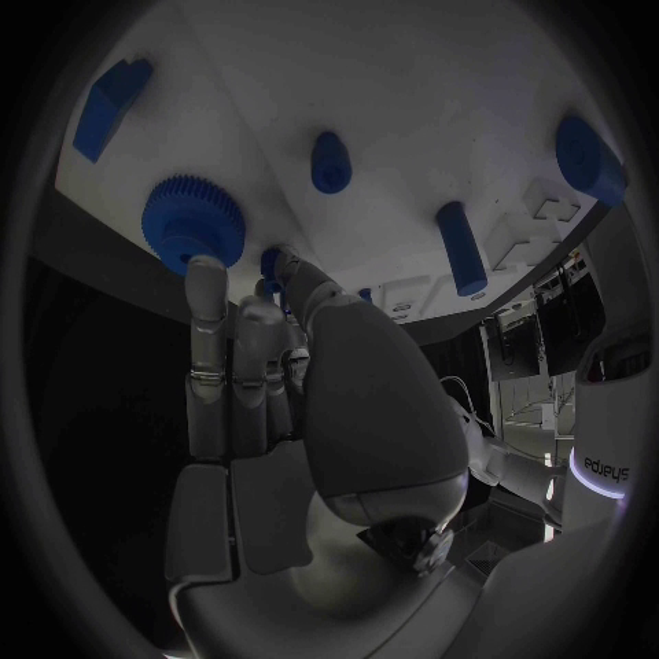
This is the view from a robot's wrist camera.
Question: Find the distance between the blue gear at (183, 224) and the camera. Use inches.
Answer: About 3 inches

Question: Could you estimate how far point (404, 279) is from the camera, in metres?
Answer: About 0.18 metres

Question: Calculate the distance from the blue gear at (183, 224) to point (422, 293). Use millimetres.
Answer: About 217 millimetres

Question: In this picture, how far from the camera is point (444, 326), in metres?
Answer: About 0.40 metres

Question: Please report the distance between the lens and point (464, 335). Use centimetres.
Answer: About 129 centimetres

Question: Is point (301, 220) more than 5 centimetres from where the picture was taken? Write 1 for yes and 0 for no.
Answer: 1

